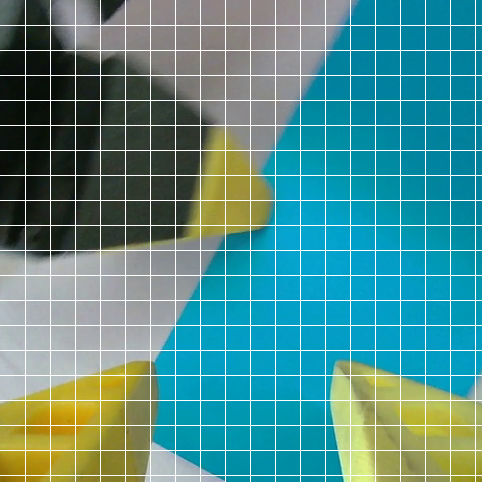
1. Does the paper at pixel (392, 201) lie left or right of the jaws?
right
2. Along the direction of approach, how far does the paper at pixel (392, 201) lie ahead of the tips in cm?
7.5
